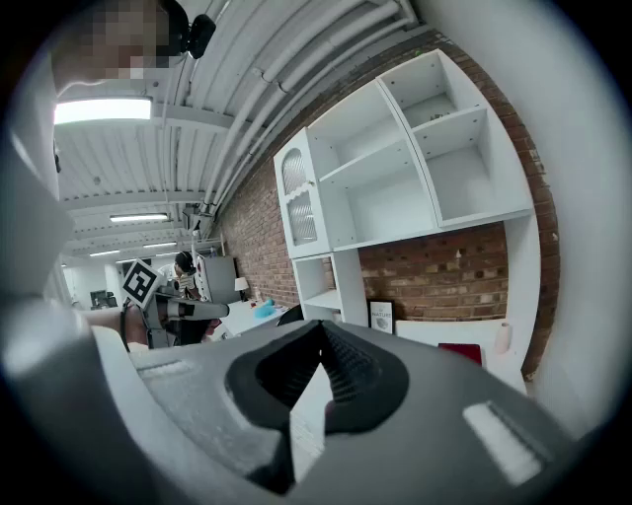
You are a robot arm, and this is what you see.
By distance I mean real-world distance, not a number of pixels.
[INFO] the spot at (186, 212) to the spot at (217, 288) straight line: 2.5 m
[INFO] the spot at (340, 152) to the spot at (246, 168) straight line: 1.7 m
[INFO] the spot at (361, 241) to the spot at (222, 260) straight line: 2.5 m
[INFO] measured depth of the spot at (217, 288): 2.2 m
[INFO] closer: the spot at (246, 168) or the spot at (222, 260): the spot at (246, 168)
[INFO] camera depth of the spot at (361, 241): 0.8 m
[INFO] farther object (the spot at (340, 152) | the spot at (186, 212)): the spot at (186, 212)
